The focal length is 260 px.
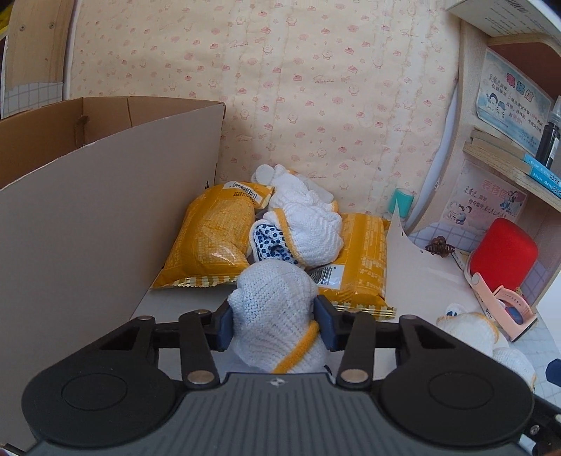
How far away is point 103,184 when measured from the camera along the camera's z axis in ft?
0.33

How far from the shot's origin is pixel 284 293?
0.390 feet

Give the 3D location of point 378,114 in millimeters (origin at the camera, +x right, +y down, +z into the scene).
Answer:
(116, -141, 259)

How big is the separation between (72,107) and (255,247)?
0.32 metres

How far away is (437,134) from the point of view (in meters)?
0.25

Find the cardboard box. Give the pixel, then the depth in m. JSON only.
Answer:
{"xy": [87, 224], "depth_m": 0.094}

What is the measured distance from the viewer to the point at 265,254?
0.587 feet

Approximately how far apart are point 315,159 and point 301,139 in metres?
0.03

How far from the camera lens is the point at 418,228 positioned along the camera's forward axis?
30.4 centimetres

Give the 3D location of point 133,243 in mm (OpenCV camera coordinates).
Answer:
(-86, 4, 139)

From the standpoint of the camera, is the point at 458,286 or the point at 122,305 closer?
the point at 122,305

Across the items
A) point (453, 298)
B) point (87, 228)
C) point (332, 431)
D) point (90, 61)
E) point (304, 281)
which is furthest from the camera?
point (90, 61)

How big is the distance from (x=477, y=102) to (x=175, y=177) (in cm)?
32.8

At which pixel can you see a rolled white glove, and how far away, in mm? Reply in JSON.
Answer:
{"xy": [271, 305], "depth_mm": 115}

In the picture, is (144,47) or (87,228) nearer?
(87,228)

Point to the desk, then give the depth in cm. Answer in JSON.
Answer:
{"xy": [182, 305], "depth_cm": 17.1}

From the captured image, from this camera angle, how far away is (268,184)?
0.916ft

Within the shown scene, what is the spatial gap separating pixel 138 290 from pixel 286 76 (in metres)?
0.26

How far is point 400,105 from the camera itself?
0.812 feet

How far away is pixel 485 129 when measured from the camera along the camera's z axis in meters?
0.22
